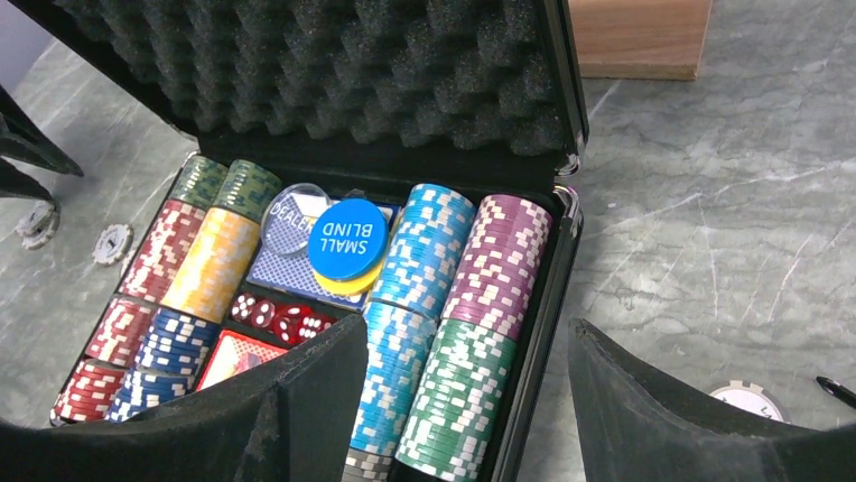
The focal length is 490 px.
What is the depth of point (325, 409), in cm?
11.0
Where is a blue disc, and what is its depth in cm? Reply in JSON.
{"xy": [351, 234], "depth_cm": 27.6}
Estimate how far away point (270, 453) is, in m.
0.083
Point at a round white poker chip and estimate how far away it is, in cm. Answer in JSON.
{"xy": [743, 395], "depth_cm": 21.9}
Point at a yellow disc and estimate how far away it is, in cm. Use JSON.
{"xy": [354, 286], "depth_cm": 27.1}
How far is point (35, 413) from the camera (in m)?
0.360
